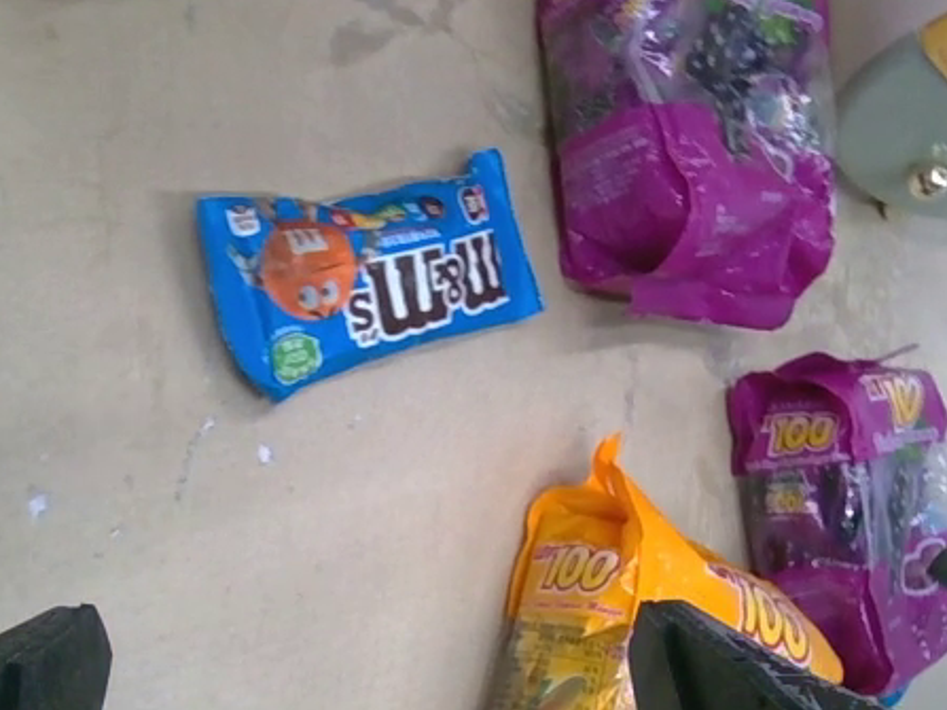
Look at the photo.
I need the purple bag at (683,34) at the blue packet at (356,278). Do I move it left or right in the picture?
left
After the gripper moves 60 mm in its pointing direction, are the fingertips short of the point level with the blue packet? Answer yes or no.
yes
